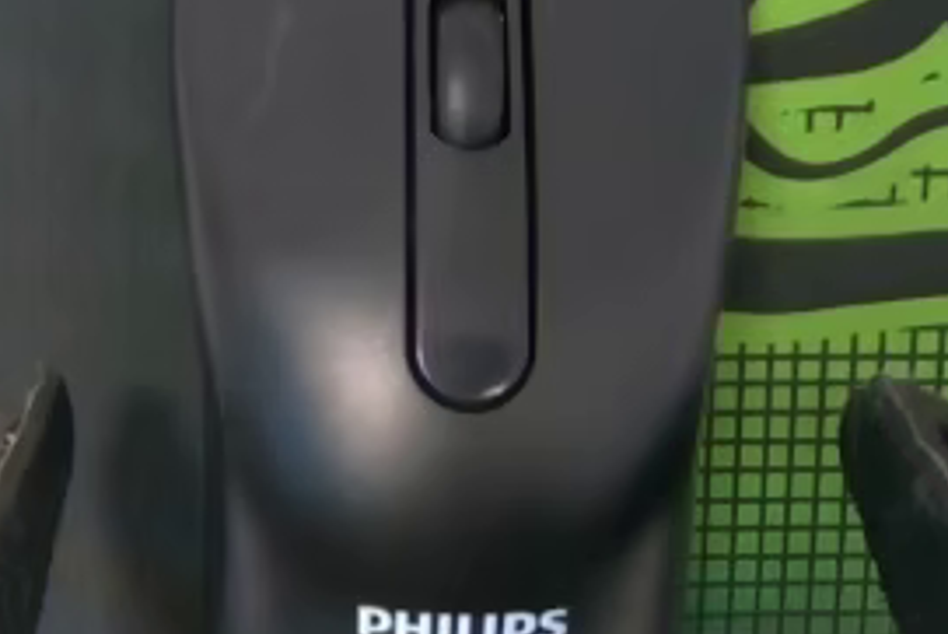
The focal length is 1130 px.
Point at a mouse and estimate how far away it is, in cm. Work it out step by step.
Pixel: (463, 12)
Opposite edges: (201, 341), (711, 341)
Size in the image = 711 - 201 = 510 px
Actual size ≈ 5.1 cm
Depth = focal length * actual size / size in the image = 1130 * 5.1 / 510 = 11.3 cm
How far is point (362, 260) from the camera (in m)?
0.105
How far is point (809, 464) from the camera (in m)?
0.142
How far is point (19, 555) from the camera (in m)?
0.114
